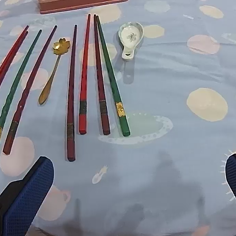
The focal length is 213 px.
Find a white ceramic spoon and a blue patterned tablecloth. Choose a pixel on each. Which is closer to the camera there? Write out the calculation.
White ceramic spoon: at (129, 37), depth ≈ 30.6 cm
Blue patterned tablecloth: at (208, 60), depth ≈ 27.4 cm
Comparison: 27.4 < 30.6
Answer: blue patterned tablecloth
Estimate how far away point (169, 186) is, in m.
0.176
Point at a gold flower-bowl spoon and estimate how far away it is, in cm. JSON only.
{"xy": [53, 67], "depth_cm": 27.5}
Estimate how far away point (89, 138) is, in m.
0.207
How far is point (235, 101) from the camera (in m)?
0.233
